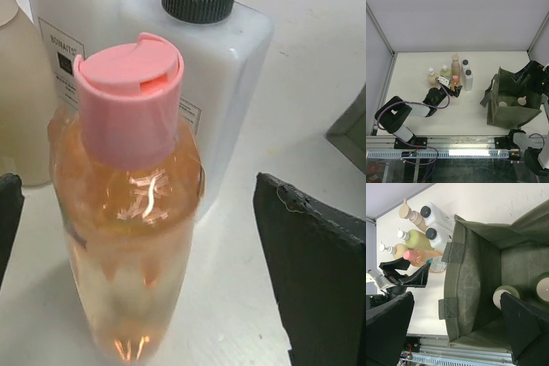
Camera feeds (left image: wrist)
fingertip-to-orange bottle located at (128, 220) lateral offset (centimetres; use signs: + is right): -0.3
